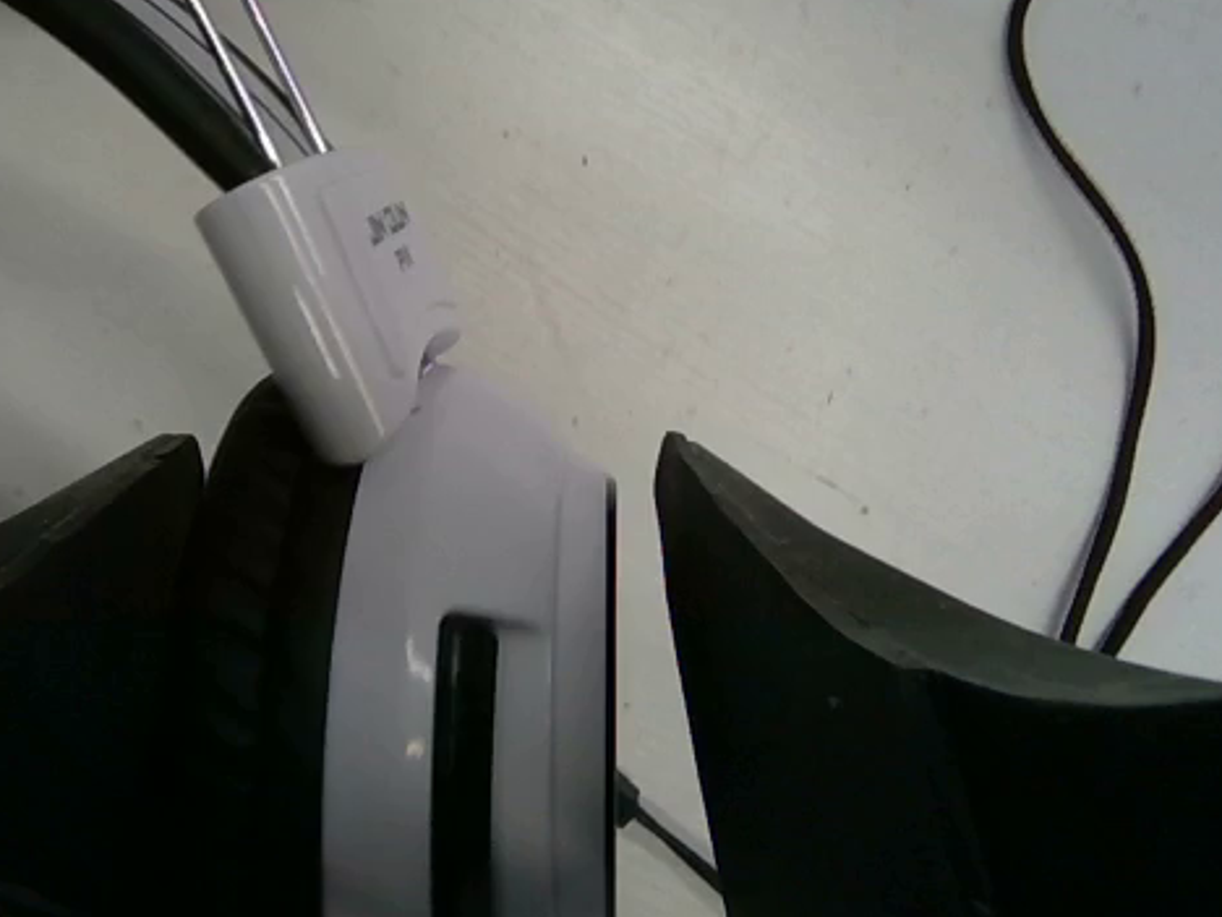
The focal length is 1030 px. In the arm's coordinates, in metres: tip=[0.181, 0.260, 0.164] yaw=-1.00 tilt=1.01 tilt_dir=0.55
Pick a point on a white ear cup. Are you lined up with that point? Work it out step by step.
White ear cup: pixel (468, 675)
Going straight down, the gripper lands at: (425, 466)
Error right in the picture ~ 0.005 m
Error up in the picture ~ -0.022 m
Picture right, in the arm's axes = (cos(yaw), sin(yaw)) = (cos(-1.00), sin(-1.00)) = (0.540, -0.841)
Picture up, in the arm's axes = (-sin(yaw), cos(yaw)) = (0.841, 0.540)
Move = error right * picture right + error up * picture up = 0.005 * (0.540, -0.841) + (-0.022) * (0.841, 0.540) = (-0.016, -0.016) m
Goal = tip + move = (0.181, 0.260) + (-0.016, -0.016) = (0.165, 0.244) m
Distance to move = sqrt((-0.016)**2 + (-0.016)**2) = 0.023 m
Lined up (within 0.02 m)? 0.023 >= 0.02, so no
